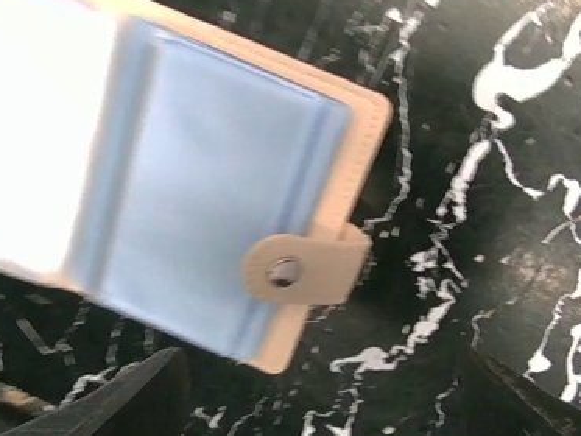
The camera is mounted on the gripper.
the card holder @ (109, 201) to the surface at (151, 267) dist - 2.6 cm
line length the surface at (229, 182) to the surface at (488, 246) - 8.5 cm
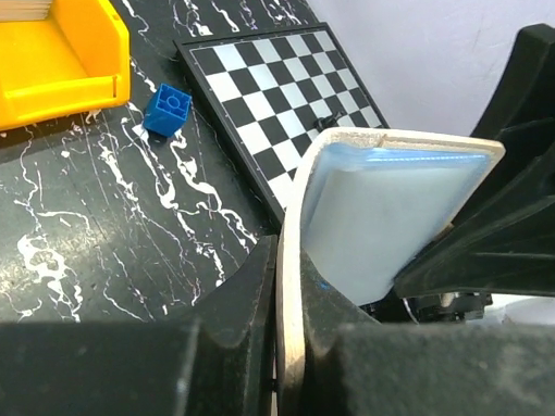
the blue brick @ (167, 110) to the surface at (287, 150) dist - 16.4 cm
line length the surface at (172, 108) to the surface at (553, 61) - 33.7 cm
